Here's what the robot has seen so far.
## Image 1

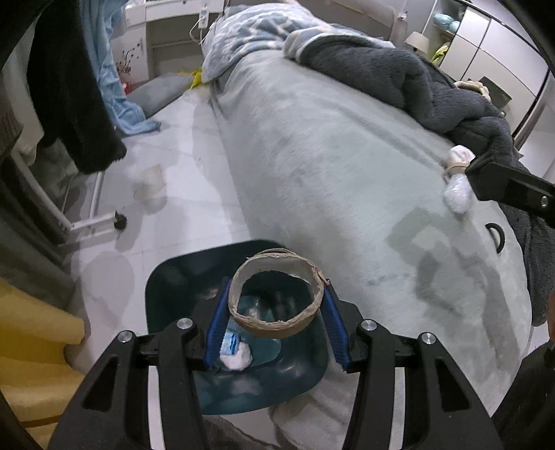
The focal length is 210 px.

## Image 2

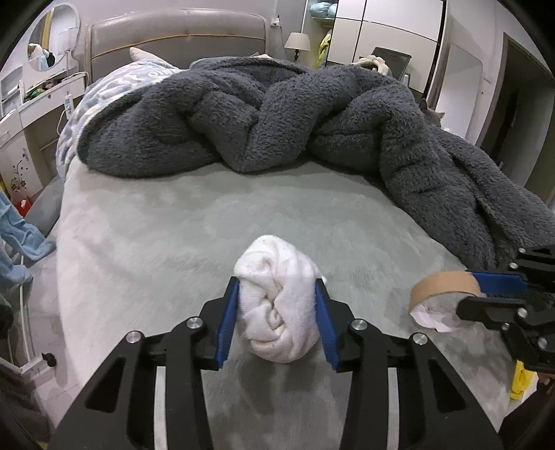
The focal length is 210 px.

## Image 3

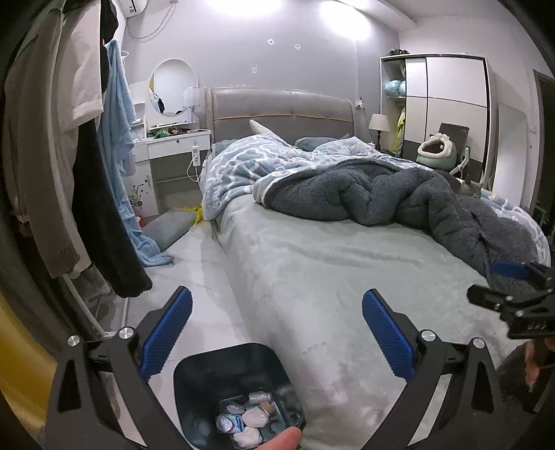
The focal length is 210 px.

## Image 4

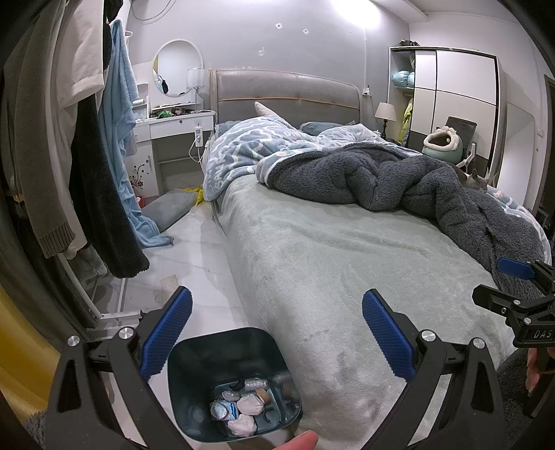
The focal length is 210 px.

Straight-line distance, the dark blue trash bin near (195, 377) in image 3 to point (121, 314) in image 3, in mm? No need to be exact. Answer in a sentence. Going straight from the dark blue trash bin near (195, 377) in image 3 to point (121, 314) in image 3 covers 634 mm.
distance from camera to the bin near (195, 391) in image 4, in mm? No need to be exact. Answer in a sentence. The range from the camera to the bin near (195, 391) in image 4 is 369 mm.
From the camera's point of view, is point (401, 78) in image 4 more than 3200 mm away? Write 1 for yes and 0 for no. 0
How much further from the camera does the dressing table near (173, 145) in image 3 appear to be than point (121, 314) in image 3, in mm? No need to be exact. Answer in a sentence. From the camera, the dressing table near (173, 145) in image 3 is more distant than point (121, 314) in image 3 by 625 mm.
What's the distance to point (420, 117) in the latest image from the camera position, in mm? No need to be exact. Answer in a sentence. Point (420, 117) in the latest image has a depth from the camera of 1817 mm.
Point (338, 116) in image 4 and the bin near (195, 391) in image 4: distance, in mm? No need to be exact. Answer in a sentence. The direct distance between point (338, 116) in image 4 and the bin near (195, 391) in image 4 works out to 2253 mm.
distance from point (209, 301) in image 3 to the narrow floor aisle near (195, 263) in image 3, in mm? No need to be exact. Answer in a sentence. Point (209, 301) in image 3 and the narrow floor aisle near (195, 263) in image 3 sit about 319 mm from each other.
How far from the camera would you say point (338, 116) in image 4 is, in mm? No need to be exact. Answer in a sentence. Point (338, 116) in image 4 is at a depth of 1837 mm.
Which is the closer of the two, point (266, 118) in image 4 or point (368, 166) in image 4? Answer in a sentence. Comparing how far point (266, 118) in image 4 and point (368, 166) in image 4 are from the camera, the nearer is point (368, 166) in image 4.
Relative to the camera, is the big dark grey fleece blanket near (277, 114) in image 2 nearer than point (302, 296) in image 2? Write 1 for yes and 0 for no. 0
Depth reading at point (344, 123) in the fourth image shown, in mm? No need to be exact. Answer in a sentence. The z-distance from the camera to point (344, 123) in the fourth image shown is 1880 mm.
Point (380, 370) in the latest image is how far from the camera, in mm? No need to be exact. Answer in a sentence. The camera is separated from point (380, 370) in the latest image by 179 mm.
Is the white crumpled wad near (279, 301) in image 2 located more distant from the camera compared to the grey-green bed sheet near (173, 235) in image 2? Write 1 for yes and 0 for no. 0
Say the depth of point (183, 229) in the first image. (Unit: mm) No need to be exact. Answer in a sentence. Looking through the camera, point (183, 229) in the first image is about 605 mm away.
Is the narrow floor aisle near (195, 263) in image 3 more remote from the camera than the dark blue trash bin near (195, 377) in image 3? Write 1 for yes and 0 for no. 1
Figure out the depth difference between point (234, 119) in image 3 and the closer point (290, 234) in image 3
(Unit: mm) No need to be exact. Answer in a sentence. Subtracting the depth of point (290, 234) in image 3 from that of point (234, 119) in image 3 gives 1057 mm.
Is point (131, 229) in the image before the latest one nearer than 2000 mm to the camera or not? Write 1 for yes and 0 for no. 1
